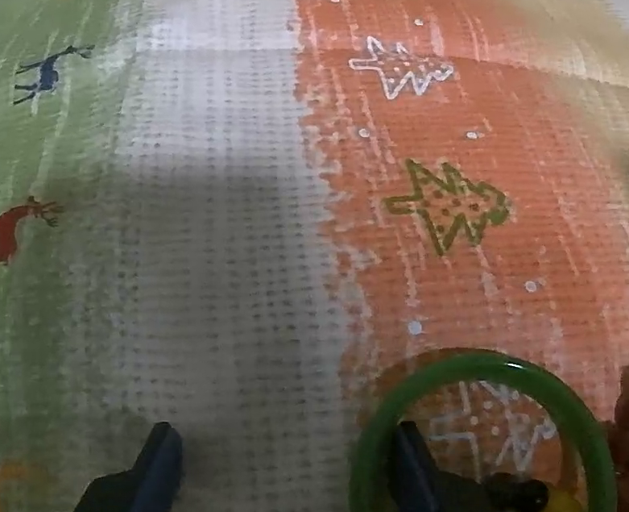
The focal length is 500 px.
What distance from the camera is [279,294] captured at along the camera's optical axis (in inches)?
5.27

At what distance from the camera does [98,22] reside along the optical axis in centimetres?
19.2

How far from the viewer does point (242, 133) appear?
0.162 metres

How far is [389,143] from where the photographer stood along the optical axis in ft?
0.542

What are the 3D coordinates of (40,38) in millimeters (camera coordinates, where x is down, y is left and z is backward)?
(-104, 122, -186)

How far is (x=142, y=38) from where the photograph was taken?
18.5 centimetres

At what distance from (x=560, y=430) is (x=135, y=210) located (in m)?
0.140

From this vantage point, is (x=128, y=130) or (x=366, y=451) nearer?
(x=366, y=451)

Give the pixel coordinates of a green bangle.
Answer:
(484,367)

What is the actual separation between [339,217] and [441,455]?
0.243ft

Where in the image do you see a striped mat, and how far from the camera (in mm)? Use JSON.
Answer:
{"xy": [192, 105], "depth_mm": 167}

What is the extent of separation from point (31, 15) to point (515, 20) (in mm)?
241

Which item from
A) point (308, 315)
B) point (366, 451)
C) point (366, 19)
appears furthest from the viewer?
point (366, 19)

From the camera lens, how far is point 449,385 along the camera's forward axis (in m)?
0.125

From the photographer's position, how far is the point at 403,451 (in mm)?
101

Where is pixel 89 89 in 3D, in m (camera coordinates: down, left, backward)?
(-0.066, 0.084, -0.169)

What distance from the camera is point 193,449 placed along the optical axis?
0.365 ft

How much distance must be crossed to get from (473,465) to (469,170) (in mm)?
96

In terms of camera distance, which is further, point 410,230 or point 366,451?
point 410,230
